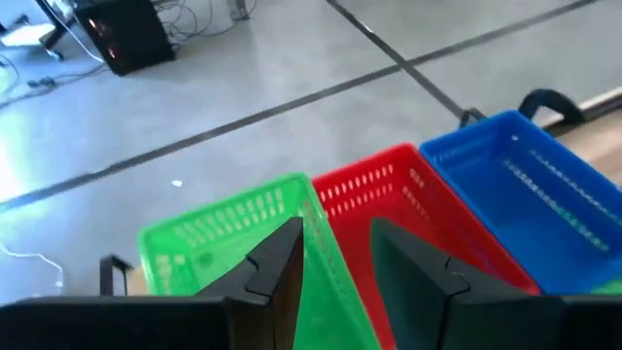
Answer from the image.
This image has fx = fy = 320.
(1) Pixel [421, 17]: more than 3.1m from the lens or not?
Solution: no
(2) Which object, pixel [366, 304] or pixel [468, 39], has more distance to the camera?
Solution: pixel [468, 39]
(3) Camera-wise, pixel [349, 118] or pixel [388, 52], which is closer?
Solution: pixel [349, 118]
(4) I'd like the distance from the camera to pixel [523, 145]. Roughly is fine.
Solution: 0.3m
